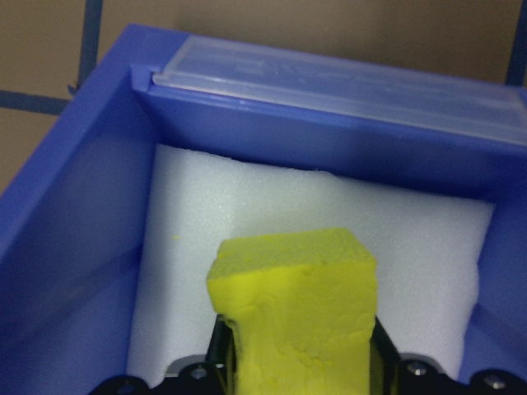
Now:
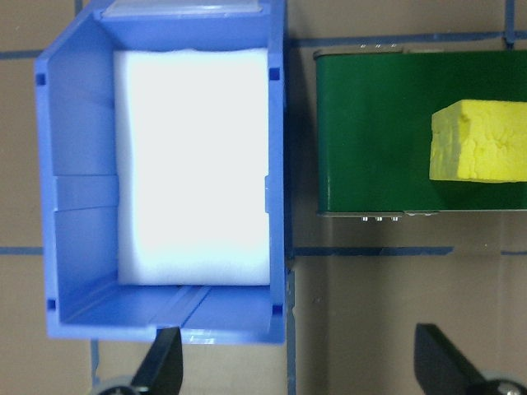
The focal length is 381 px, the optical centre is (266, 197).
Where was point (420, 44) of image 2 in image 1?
out of view
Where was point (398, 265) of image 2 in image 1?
out of view
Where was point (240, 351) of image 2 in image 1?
out of view
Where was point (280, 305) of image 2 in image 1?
out of view
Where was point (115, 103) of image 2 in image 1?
[143, 252]
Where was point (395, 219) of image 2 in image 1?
out of view
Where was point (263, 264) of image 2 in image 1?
out of view
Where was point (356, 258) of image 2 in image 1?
out of view
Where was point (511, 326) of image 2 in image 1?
out of view
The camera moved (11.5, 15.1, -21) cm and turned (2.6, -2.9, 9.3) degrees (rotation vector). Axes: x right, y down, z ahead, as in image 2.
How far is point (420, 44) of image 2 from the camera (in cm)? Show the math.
Same point in image 1: out of view, so can't triangulate
Depth ≈ 41.4 cm
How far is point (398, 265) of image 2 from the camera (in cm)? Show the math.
Same point in image 1: out of view, so can't triangulate
Depth ≈ 42.8 cm
